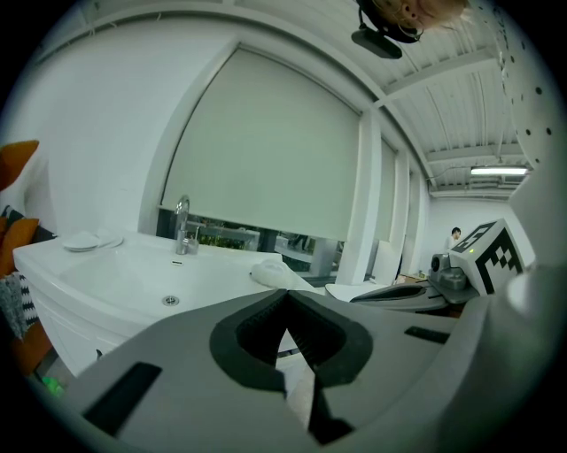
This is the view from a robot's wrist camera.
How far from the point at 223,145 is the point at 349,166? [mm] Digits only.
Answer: 1142
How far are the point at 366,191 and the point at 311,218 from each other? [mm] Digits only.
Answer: 659
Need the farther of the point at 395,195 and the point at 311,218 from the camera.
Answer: point at 395,195
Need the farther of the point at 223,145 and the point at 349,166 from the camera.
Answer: point at 349,166
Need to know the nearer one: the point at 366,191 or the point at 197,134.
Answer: point at 197,134
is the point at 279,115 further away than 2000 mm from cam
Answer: No
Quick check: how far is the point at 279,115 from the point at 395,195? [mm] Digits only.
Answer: 2006
